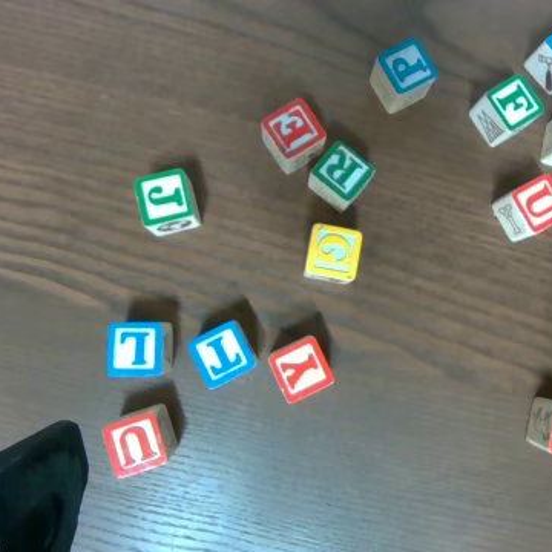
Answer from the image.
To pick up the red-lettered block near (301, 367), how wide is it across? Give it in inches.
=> 1.2 inches
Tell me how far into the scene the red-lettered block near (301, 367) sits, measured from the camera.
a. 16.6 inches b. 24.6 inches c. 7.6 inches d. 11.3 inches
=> d
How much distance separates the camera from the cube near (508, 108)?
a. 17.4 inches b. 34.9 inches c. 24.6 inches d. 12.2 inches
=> d
